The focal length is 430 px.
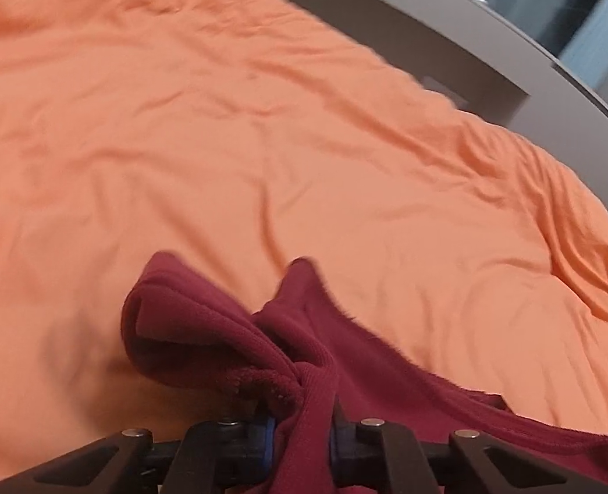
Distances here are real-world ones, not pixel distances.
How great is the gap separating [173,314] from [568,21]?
280.6cm

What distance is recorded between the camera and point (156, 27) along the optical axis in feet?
2.302

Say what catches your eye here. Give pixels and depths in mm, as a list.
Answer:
- sleeve (191,323): 129 mm

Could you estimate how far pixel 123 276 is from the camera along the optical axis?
0.280 meters

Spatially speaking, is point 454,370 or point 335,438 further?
point 454,370

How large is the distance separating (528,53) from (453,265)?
141.6 centimetres

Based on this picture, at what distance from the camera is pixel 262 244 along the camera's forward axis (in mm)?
385

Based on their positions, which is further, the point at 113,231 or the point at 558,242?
the point at 558,242

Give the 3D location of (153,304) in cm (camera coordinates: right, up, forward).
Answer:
(-4.8, -1.7, 13.1)

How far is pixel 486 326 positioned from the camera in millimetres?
462

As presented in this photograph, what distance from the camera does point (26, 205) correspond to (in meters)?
0.271

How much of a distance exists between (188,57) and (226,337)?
0.667m

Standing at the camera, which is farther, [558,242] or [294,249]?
[558,242]

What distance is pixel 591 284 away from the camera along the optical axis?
2.495ft

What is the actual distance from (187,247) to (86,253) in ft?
0.274

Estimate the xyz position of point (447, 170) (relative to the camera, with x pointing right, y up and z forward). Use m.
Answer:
(0.267, 0.147, 0.778)

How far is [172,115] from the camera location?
0.485 m

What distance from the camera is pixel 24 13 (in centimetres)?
45.4
